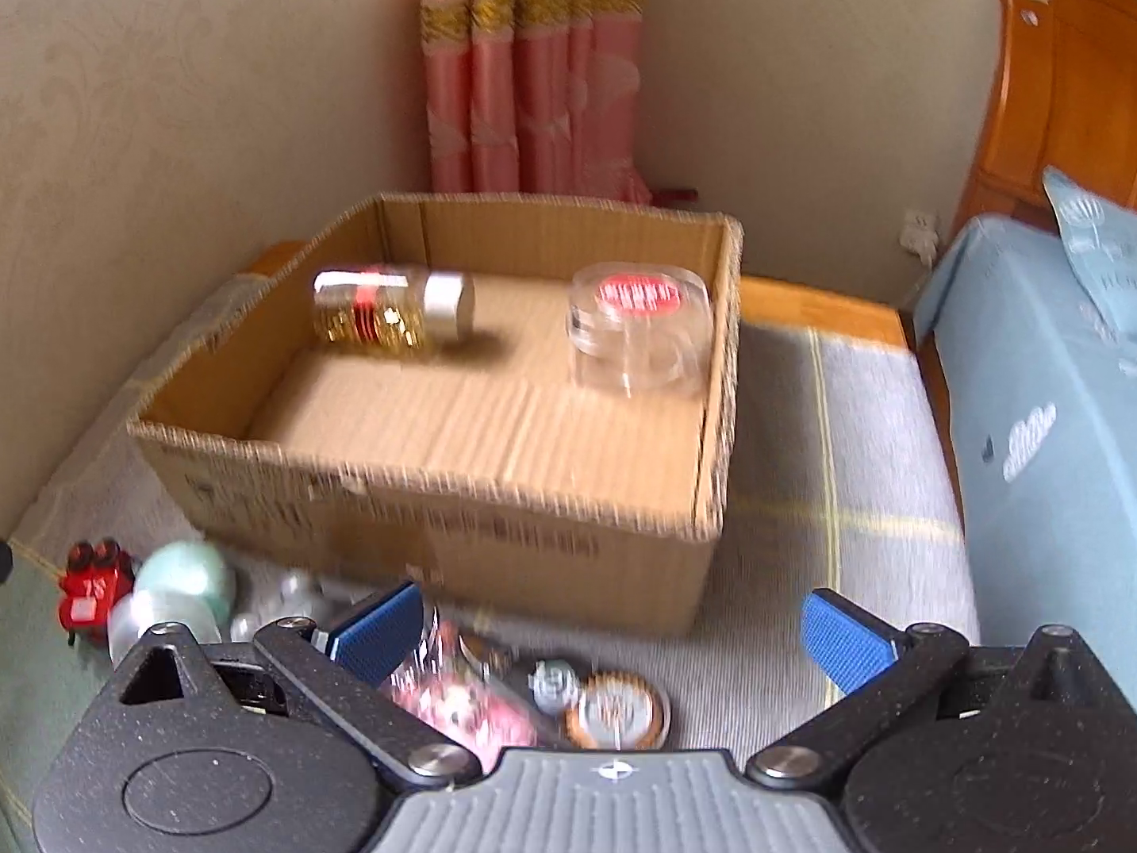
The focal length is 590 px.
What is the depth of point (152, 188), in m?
0.317
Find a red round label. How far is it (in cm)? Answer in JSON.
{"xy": [628, 293], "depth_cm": 30.8}
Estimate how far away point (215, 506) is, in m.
0.220
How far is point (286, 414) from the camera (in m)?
0.287
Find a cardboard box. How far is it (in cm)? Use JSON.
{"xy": [266, 404], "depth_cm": 29.1}
